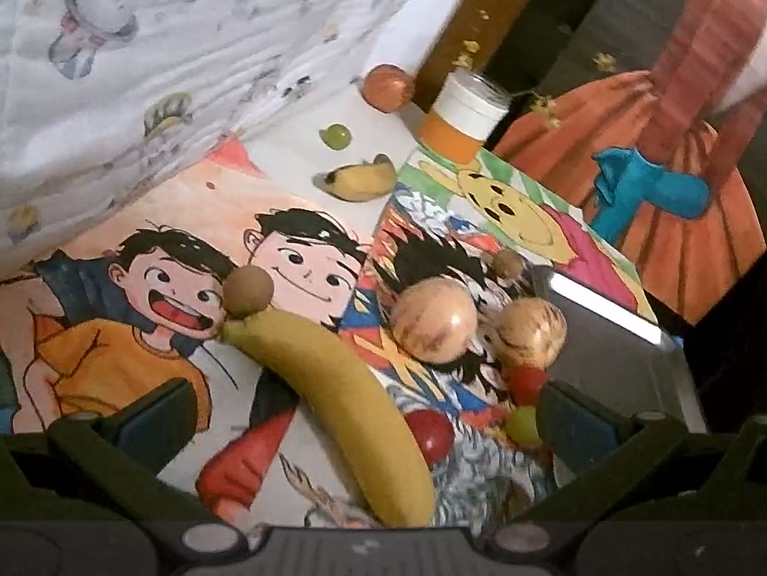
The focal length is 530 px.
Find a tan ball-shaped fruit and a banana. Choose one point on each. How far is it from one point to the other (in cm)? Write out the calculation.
Tan ball-shaped fruit: pixel (434, 313), depth ≈ 30.9 cm
Banana: pixel (307, 354), depth ≈ 24.1 cm
Gap across the image ≈ 6.8 cm
Depth gap = 30.9 - 24.1 = 6.8 cm
Distance = sqrt(gap across the image^2 + depth gap^2) = sqrt(6.8^2 + 6.8^2) = 9.6 cm
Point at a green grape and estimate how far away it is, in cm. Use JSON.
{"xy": [335, 134], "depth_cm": 50.2}
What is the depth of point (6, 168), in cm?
13.5
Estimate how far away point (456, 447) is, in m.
0.28
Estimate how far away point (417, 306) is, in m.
0.31
